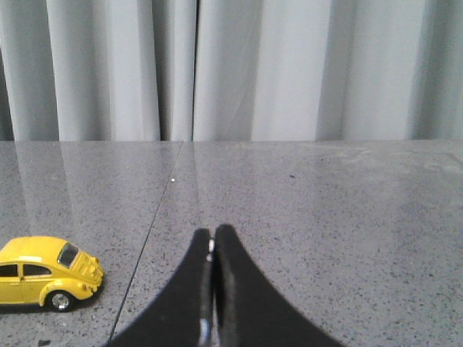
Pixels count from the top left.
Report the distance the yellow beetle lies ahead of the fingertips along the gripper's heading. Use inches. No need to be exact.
About 5 inches along the axis.
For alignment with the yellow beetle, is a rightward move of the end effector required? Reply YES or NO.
NO
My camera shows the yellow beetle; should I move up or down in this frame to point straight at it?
Down, as the camera sees it.
